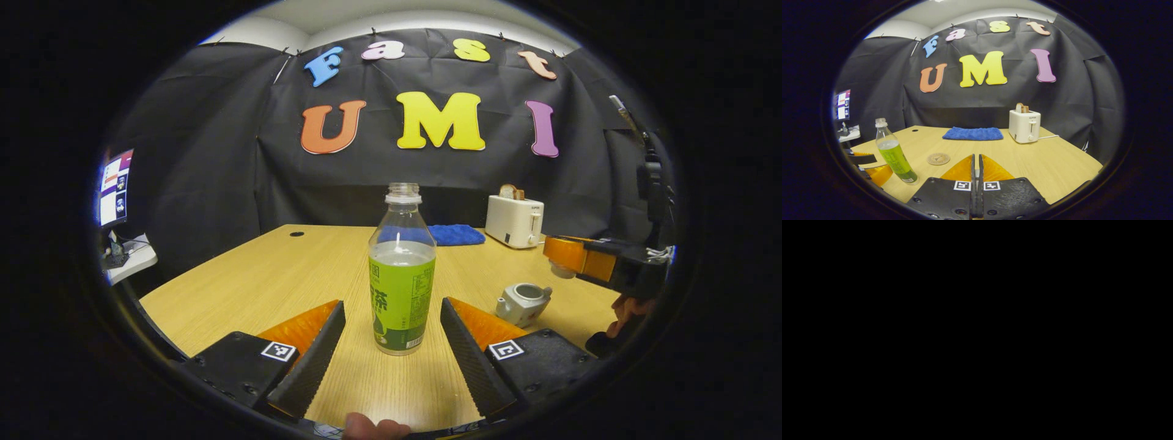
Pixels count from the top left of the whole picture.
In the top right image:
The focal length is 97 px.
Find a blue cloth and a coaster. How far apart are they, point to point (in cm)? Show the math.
Blue cloth: at (972, 134), depth: about 55.7 cm
Coaster: at (938, 158), depth: about 30.1 cm
Gap across the image: about 12.5 cm
Depth gap = 55.7 - 30.1 = 25.6 cm
Straight-line distance = sqrt(gap across the image^2 + depth gap^2) = sqrt(12.5^2 + 25.6^2) = 28.5 cm
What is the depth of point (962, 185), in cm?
6.2
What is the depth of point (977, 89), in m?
0.691
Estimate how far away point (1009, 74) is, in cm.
61.2
